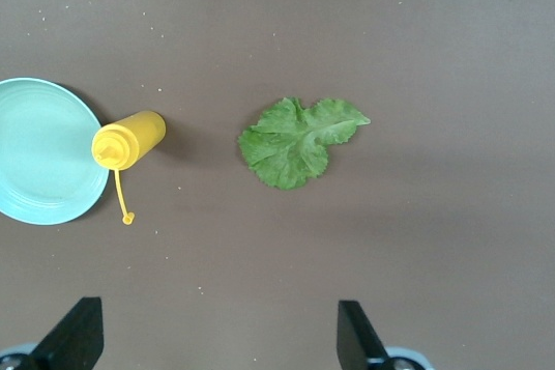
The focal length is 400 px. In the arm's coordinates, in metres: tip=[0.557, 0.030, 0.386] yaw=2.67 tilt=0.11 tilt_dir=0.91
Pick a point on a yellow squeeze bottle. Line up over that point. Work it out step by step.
Yellow squeeze bottle: pixel (126, 140)
Going straight down, the gripper lands at: (244, 145)
Offset right in the picture: about -0.112 m
Offset up in the picture: about 0.030 m
Picture right, in the arm's axes = (cos(yaw), sin(yaw)) = (cos(2.67), sin(2.67)) = (-0.891, 0.454)
Picture up, in the arm's axes = (-sin(yaw), cos(yaw)) = (-0.454, -0.891)
Move = offset right * picture right + offset up * picture up = -0.112 * (-0.891, 0.454) + 0.030 * (-0.454, -0.891) = (0.086, -0.078) m
Goal = tip + move = (0.557, 0.030) + (0.086, -0.078) = (0.643, -0.048) m
Length of the move = sqrt(0.086^2 + (-0.078)^2) = 0.116 m
Lined up before moving (within 0.02 m)? 0.116 >= 0.02, so no
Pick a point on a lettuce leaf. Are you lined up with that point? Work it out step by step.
Lettuce leaf: pixel (283, 148)
Going straight down, the gripper lands at: (244, 145)
Offset right in the picture: about 0.051 m
Offset up in the picture: about -0.005 m
Picture right, in the arm's axes = (cos(yaw), sin(yaw)) = (cos(2.67), sin(2.67)) = (-0.891, 0.454)
Picture up, in the arm's axes = (-sin(yaw), cos(yaw)) = (-0.454, -0.891)
Move = offset right * picture right + offset up * picture up = 0.051 * (-0.891, 0.454) + (-0.005) * (-0.454, -0.891) = (-0.043, 0.028) m
Goal = tip + move = (0.557, 0.030) + (-0.043, 0.028) = (0.514, 0.058) m
Length of the move = sqrt((-0.043)^2 + 0.028^2) = 0.051 m
Lined up (within 0.02 m)? 0.051 >= 0.02, so no
